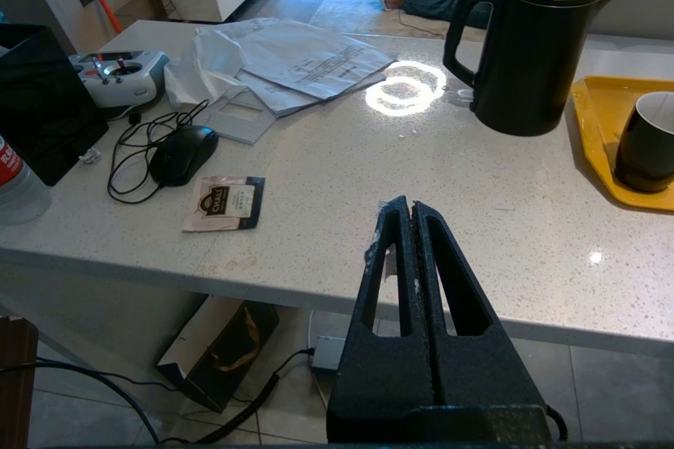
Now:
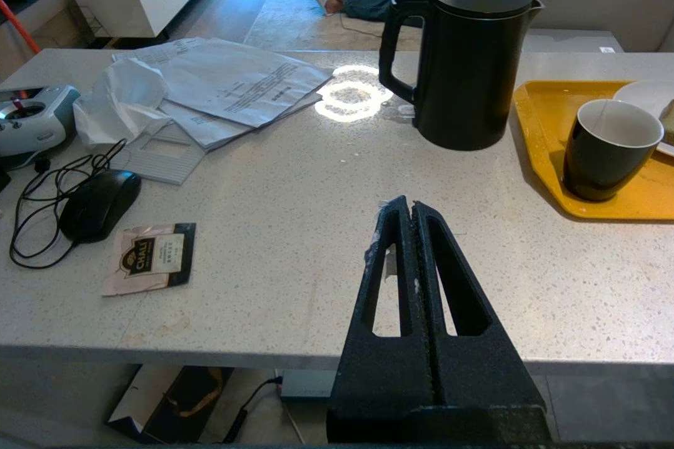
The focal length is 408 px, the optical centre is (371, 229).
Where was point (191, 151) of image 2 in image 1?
[263, 115]
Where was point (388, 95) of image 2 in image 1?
[447, 81]
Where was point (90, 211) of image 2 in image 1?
[175, 158]
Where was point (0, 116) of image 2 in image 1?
[106, 72]
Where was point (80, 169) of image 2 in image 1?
[166, 124]
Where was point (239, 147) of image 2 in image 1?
[307, 116]
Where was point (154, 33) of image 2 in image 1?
[222, 18]
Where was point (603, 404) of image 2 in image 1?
[632, 415]
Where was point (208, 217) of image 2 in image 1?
[276, 174]
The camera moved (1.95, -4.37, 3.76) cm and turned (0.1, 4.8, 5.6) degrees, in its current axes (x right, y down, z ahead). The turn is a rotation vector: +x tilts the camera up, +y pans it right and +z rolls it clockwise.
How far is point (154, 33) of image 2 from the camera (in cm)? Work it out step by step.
In image 1: (222, 18)
Lens distortion: small
Corrected for the turn = (222, 18) rotated by (-0.1, -4.8, -5.6) degrees = (161, 29)
Disparity in x = 161 - 154 = 7 px, too small to triangulate
Depth by eye: about 228.7 cm
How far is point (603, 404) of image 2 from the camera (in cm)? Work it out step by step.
In image 1: (632, 415)
Lens distortion: small
Corrected for the turn = (632, 415) rotated by (-0.1, -4.8, -5.6) degrees = (602, 383)
Disparity in y = 383 - 404 = -21 px
Pixels from centre = 383 - 229 = 154 px
Depth = (focal length * move down - pixels from centre * move ahead) / disparity = (408 * (-4.37) - 154 * 3.76) / (-21) = (-1782.96 - 579.04) / (-21) = -2362 / (-21) = 112.5 cm
